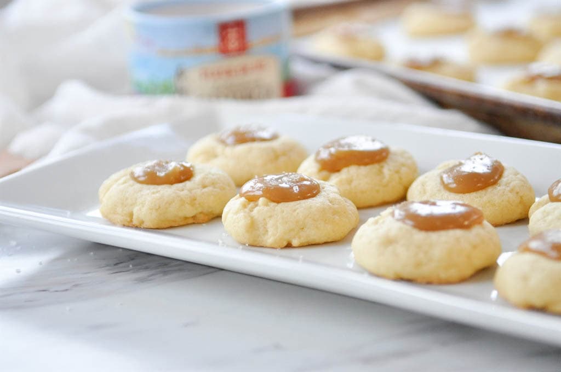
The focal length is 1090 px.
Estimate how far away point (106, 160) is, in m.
0.497
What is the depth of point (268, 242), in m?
0.409
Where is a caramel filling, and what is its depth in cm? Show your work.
Location: (437, 215)
Endpoints: (393, 213), (483, 218)
Size in the image = sqrt((483 - 393)**2 + (218 - 213)**2) = 90 px
Real size ~ 3.2 cm
Distance from the camera = focal length * real size / size in the image = 1090 * 3.2 / 90 = 38.8 cm
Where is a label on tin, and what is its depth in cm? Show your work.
Location: (233, 78)
Endpoints: (175, 82), (280, 76)
Size in the image = sqrt((280 - 175)**2 + (82 - 76)**2) = 105 px
Real size ~ 5.7 cm
Distance from the camera = focal length * real size / size in the image = 1090 * 5.7 / 105 = 59.2 cm
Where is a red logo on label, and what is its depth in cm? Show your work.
Location: (232, 37)
Endpoints: (230, 52), (234, 21)
Size in the image = sqrt((234 - 230)**2 + (52 - 21)**2) = 31 px
Real size ~ 1.7 cm
Distance from the camera = focal length * real size / size in the image = 1090 * 1.7 / 31 = 59.8 cm
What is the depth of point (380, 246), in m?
0.382
